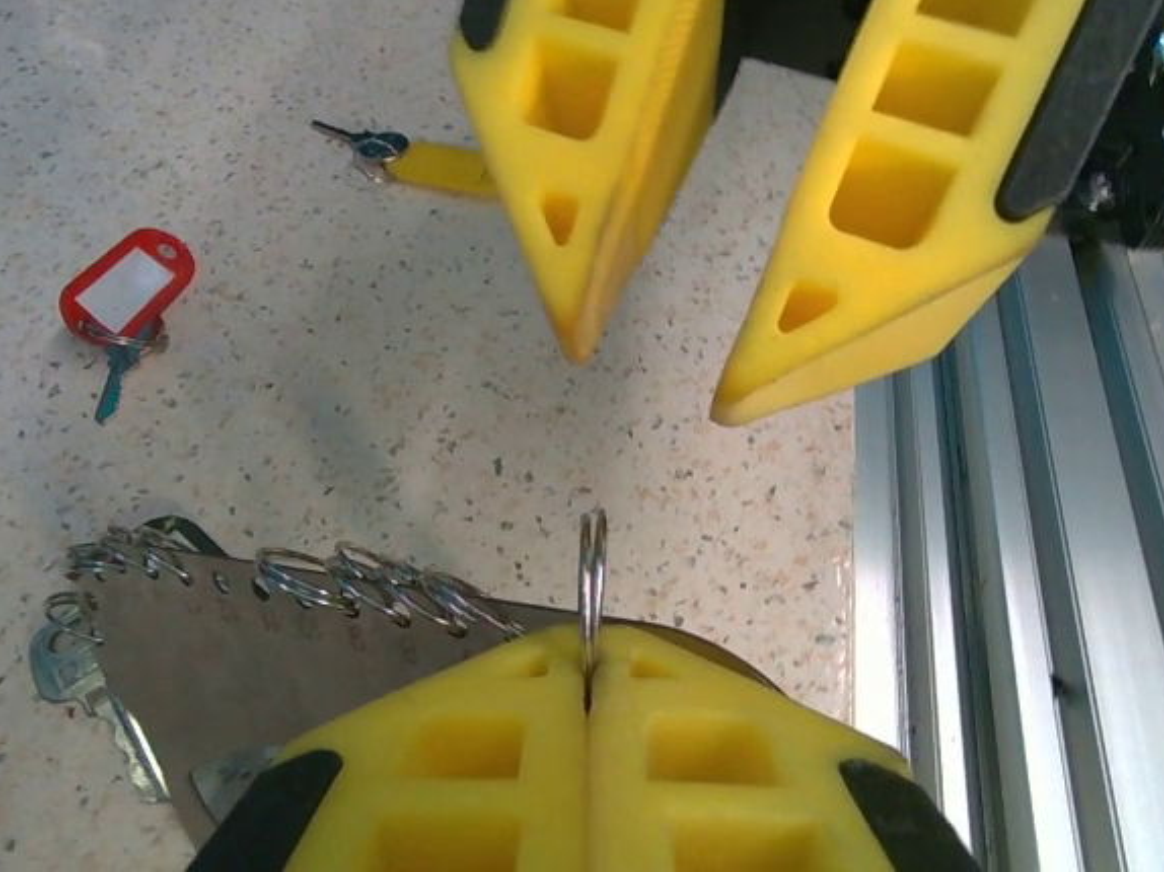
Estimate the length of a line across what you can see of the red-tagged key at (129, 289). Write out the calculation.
Actual size ≈ 2.2 cm
Edges: (100, 260), (157, 317)
Size in pixels = √((157 − 100)² + (317 − 260)²) = 81 px
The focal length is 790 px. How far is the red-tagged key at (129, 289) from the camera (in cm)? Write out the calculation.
Distance = focal length × actual size ÷ size in pixels = 790 × 2.2 ÷ 81 = 21.5 cm
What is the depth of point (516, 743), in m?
0.071
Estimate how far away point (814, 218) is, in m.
0.084
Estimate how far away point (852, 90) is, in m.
0.083
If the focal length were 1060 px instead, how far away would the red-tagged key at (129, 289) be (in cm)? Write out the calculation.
Distance = focal length × actual size ÷ size in pixels = 1060 × 2.2 ÷ 81 = 28.8 cm
